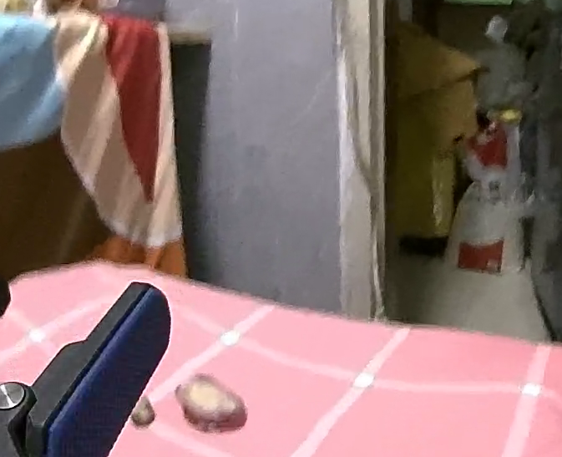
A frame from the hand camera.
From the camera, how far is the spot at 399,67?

1.510 metres

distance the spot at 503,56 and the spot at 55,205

1.422 metres

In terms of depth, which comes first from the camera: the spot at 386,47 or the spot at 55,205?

the spot at 55,205

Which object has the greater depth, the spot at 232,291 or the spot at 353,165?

the spot at 232,291

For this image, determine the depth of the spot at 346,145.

0.720 metres

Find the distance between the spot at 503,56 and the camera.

1.449 metres

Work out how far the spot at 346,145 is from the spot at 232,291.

0.322 metres

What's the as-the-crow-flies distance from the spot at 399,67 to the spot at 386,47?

0.840 metres

